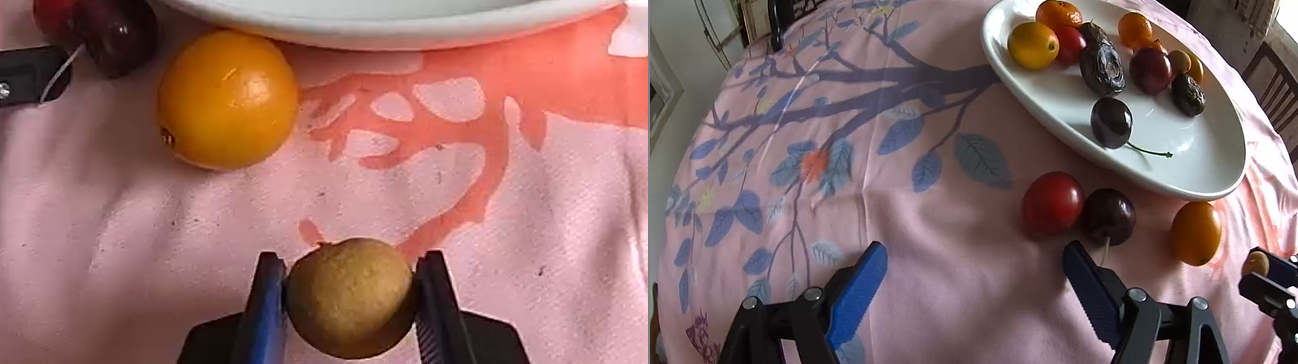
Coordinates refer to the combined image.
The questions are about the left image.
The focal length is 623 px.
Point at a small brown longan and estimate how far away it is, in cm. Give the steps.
Position in the image: (351, 299)
Edge pixels: (350, 239), (350, 360)
Size in pixels = 360 - 239 = 121 px
Actual size ≈ 2.3 cm
Distance = focal length × actual size / size in pixels = 623 × 2.3 / 121 = 11.8 cm
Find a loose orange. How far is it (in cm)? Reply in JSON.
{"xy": [228, 100], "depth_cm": 14.9}
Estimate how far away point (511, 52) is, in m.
0.175
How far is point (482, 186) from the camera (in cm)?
15.3
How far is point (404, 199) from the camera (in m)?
0.156
